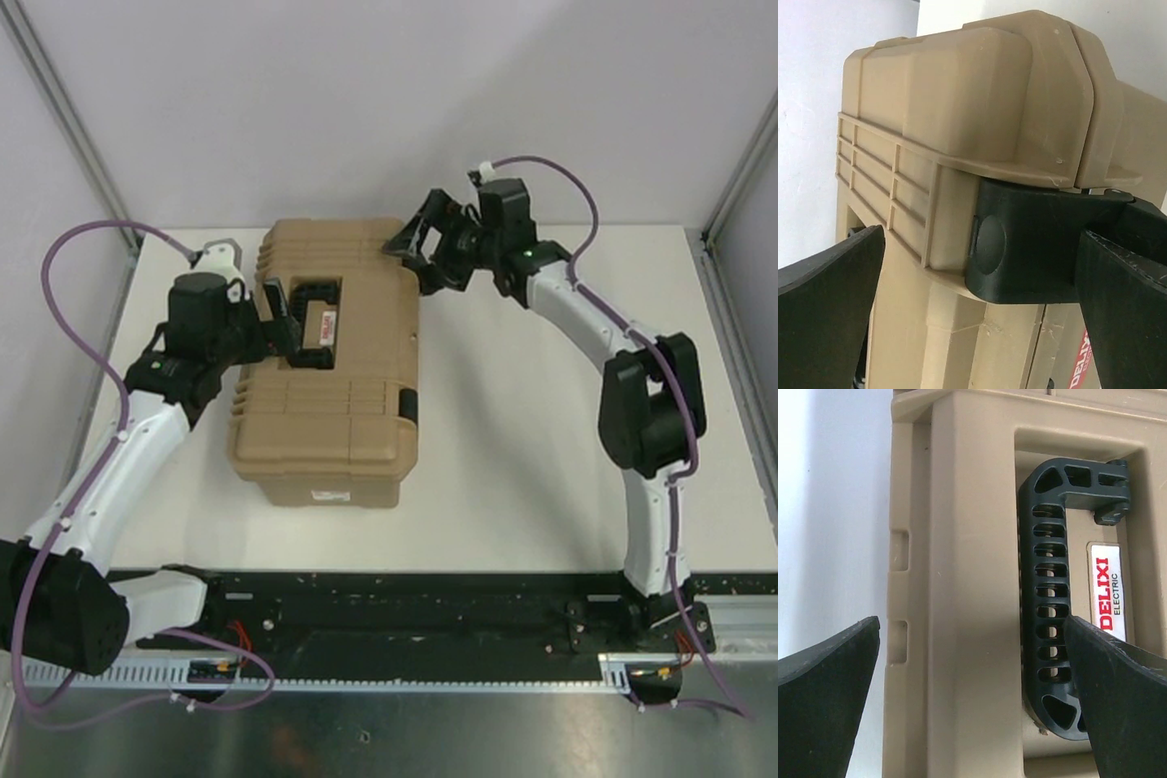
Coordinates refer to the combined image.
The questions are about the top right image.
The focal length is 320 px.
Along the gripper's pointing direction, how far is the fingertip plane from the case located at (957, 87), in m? 0.035
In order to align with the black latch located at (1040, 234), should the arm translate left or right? right
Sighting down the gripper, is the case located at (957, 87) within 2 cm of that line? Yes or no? no
